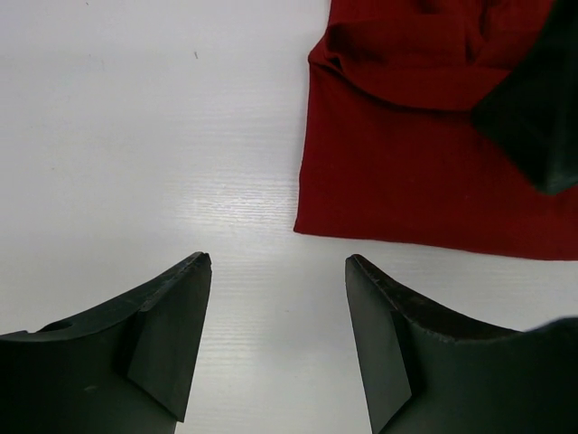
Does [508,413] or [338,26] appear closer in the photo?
[508,413]

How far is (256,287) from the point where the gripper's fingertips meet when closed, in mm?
147

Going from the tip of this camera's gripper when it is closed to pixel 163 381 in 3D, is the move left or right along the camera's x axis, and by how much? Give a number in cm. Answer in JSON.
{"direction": "left", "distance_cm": 3.0}

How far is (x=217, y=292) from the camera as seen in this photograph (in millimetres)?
291

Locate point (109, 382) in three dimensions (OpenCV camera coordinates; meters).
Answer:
(-0.036, 0.032, 0.070)

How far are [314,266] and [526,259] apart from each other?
16.9 centimetres

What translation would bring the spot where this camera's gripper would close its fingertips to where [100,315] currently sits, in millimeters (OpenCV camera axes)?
(-40, 6, -66)

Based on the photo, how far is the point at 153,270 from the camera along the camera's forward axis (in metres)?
0.29

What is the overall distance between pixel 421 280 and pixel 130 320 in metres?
0.25

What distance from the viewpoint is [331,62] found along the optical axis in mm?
274

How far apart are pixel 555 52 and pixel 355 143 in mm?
152

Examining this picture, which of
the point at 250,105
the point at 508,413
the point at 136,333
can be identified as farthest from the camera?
the point at 250,105

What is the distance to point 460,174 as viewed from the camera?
272 mm

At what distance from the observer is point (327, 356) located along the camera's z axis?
0.29m

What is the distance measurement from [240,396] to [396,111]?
261 millimetres

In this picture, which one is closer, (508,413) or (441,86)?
(508,413)

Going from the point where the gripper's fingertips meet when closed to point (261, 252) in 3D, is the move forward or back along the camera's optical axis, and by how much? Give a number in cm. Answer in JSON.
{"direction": "forward", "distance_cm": 14.1}

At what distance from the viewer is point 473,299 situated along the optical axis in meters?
0.28

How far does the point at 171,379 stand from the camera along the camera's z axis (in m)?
0.10

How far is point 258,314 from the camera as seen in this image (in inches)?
11.39

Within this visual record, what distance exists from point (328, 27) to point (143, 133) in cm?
17.3

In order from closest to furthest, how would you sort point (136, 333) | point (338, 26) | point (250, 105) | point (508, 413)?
point (508, 413)
point (136, 333)
point (338, 26)
point (250, 105)

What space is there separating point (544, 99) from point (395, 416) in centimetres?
14.7

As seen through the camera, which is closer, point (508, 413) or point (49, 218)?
point (508, 413)

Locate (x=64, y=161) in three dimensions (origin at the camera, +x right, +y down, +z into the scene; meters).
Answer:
(-0.195, -0.052, 0.300)

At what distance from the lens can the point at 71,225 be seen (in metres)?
0.30

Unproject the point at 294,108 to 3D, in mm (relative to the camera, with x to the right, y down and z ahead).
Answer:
(3, -93, 292)
